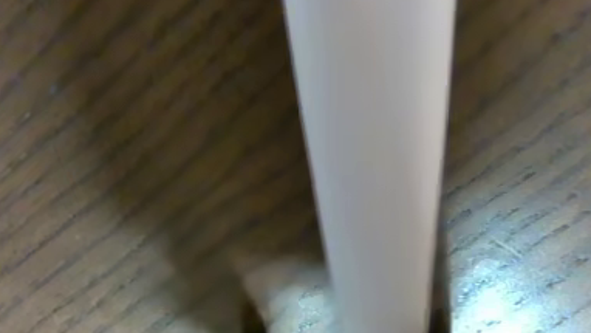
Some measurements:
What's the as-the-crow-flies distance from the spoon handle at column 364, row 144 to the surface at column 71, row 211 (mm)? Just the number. 49
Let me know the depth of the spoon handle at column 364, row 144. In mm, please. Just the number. 72
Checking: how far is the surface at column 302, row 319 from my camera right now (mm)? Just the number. 90
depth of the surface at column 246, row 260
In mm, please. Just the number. 86
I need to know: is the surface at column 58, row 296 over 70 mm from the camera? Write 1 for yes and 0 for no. 1
